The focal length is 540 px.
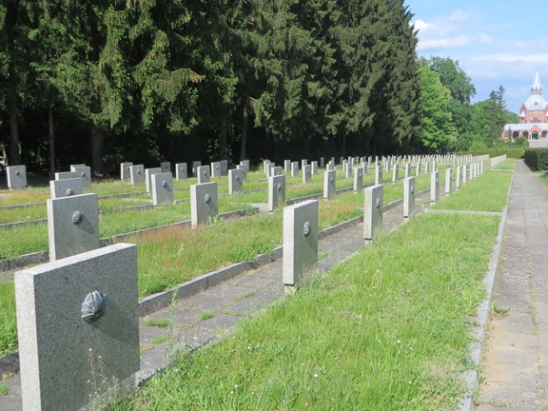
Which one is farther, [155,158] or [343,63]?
[343,63]

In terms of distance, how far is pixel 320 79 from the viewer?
4301 cm

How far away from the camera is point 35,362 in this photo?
300 cm

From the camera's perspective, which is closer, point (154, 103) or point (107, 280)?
point (107, 280)

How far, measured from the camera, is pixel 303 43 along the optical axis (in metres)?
36.1

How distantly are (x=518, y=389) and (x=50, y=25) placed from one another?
77.9 ft

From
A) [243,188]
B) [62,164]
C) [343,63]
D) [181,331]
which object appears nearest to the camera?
[181,331]

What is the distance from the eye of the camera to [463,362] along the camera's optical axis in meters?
4.21

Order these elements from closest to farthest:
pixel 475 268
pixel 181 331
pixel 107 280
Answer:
pixel 107 280
pixel 181 331
pixel 475 268

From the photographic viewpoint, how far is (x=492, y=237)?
10264mm

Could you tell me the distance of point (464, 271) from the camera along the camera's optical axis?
7.16m

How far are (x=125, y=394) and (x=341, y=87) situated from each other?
4303cm

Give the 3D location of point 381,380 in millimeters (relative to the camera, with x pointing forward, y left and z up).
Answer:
(3667, -742, -1210)

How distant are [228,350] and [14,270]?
462cm

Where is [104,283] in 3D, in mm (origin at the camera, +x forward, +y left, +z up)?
(3456, 1081, -496)

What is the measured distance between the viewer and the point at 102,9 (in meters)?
22.9

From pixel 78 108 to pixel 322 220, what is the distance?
1937cm

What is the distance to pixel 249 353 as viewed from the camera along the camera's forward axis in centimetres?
426

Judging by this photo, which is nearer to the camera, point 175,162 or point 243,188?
point 243,188

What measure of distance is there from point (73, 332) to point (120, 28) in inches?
855

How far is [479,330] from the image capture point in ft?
16.4

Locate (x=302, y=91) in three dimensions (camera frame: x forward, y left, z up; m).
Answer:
(38.48, -2.02, 8.08)

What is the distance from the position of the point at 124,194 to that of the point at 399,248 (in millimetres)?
10648
